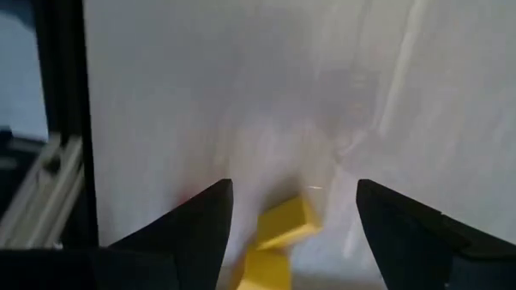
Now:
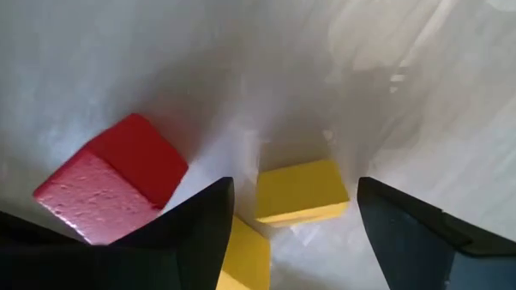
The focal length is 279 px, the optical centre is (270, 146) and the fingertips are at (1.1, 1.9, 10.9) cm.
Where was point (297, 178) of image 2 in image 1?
[283, 215]
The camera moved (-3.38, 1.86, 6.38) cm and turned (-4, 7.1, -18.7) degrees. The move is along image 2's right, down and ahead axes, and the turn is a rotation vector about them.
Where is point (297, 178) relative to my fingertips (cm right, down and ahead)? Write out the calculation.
In image 1: (283, 215)
Lens distortion: small
Without the rotation = (283, 215) rotated by (4, -7.1, 18.7) degrees = (230, 190)
Disparity in x = 230 - 297 = -67 px
Pixels from centre = 230 - 270 = -40 px
Depth = (focal length * move right - pixels from centre * move ahead) / disparity = (279 * (-3.38) - (-40) * 6.38) / (-67) = (-943.02 - (-255.2)) / (-67) = -687.82 / (-67) = 10.3 cm
Right of the camera = (x - centre x) * depth / focal length = (297 - 270) * 10.3 / 279 = 1.0 cm
Down from the camera = (y - centre y) * depth / focal length = (178 - 146) * 10.3 / 279 = 1.2 cm
Offset = (right, down, depth) - fingertips = (1.0, 1.2, 10.3) - (1.1, 1.9, 10.9) = (-0.1, -0.7, -0.6) cm
Would closing now pinch that exact spot? yes
